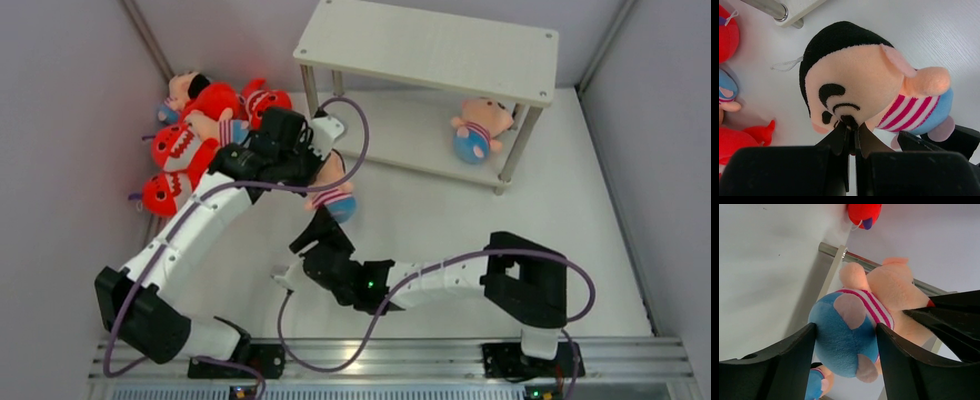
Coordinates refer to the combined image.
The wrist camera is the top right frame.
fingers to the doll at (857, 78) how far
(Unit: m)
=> 0.065 meters.
